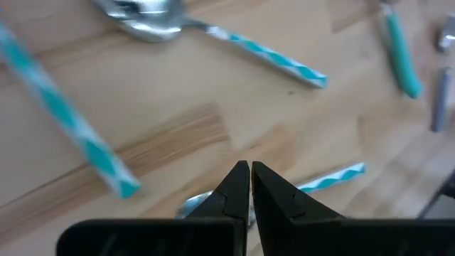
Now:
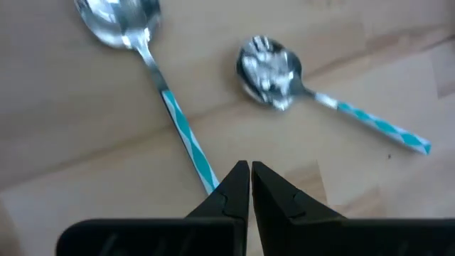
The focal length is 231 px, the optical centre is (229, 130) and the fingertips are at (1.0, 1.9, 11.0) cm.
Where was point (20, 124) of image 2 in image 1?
out of view
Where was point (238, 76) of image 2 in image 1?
out of view
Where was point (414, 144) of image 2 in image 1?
[312, 78]
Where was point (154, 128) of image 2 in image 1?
out of view
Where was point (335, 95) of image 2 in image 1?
[226, 27]
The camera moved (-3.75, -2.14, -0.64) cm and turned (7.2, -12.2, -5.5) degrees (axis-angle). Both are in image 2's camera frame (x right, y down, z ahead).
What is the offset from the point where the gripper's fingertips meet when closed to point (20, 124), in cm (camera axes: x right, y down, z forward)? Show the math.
Same point in image 1: out of view, so can't triangulate
Depth by eye ≈ 10.5 cm
Right of the camera = (x - centre x) * depth / focal length = (20 - 229) * 10.5 / 231 = -9.5 cm
Down from the camera = (y - centre y) * depth / focal length = (124 - 130) * 10.5 / 231 = -0.3 cm
From the fingertips = (right, down, depth) - fingertips = (-9.5, -0.3, 10.5) - (1.0, 1.9, 11.0) = (-10.5, -2.2, -0.5) cm
Would closing now pinch that exact spot? no
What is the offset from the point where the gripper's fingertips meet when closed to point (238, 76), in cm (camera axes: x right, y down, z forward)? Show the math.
Same point in image 1: out of view, so can't triangulate
Depth by eye ≈ 12.4 cm
Right of the camera = (x - centre x) * depth / focal length = (238 - 229) * 12.4 / 231 = 0.5 cm
Down from the camera = (y - centre y) * depth / focal length = (76 - 130) * 12.4 / 231 = -2.9 cm
From the fingertips = (right, down, depth) - fingertips = (0.5, -2.9, 12.4) - (1.0, 1.9, 11.0) = (-0.5, -4.8, 1.4) cm
Would closing now pinch that exact spot? no
